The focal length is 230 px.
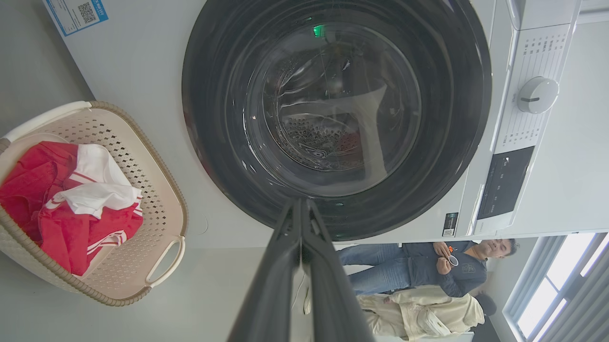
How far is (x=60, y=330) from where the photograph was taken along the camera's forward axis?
1.125 feet

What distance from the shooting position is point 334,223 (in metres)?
0.412
